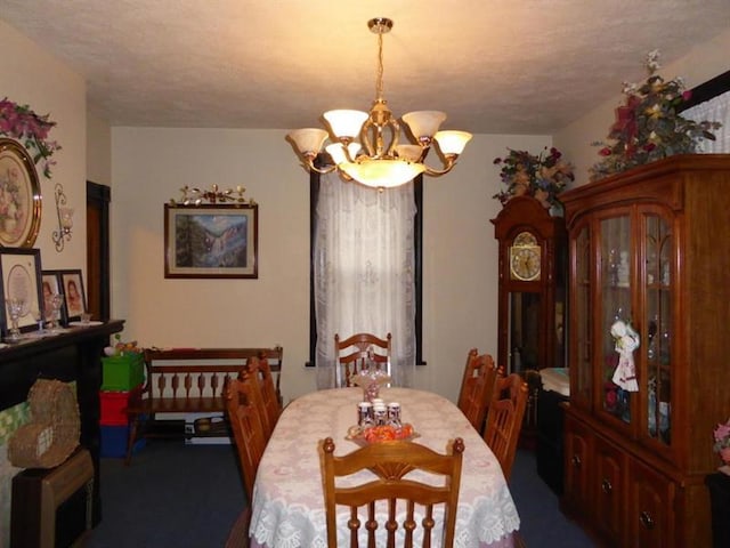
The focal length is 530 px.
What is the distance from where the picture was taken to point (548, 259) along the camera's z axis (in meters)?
3.95

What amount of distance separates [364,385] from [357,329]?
5.84 feet

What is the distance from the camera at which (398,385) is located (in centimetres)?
443

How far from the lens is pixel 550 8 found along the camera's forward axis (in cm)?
232

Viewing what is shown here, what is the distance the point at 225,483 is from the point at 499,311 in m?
2.51

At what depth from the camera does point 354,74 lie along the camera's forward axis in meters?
3.14

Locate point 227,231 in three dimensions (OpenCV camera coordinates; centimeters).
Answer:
(-114, -35, 439)

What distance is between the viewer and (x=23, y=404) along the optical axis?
2.52 meters

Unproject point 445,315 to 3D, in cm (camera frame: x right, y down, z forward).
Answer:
(69, 36, 454)

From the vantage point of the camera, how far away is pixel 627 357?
245 centimetres

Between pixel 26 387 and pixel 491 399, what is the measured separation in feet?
7.01

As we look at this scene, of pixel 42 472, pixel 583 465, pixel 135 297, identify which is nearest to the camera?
pixel 42 472

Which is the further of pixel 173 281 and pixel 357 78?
pixel 173 281

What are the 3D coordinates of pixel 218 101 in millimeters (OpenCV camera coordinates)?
(-1008, -1188, 3645)

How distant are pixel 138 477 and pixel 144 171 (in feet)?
7.81

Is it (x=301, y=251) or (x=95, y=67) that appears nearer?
(x=95, y=67)

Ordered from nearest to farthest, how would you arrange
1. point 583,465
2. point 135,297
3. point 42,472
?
point 42,472, point 583,465, point 135,297

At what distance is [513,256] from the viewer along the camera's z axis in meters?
4.31

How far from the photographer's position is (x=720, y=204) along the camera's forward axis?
206 cm

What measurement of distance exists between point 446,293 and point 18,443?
319 cm

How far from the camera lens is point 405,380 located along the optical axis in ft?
14.6

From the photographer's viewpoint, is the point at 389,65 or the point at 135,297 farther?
the point at 135,297

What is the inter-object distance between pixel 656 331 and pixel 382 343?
178 centimetres
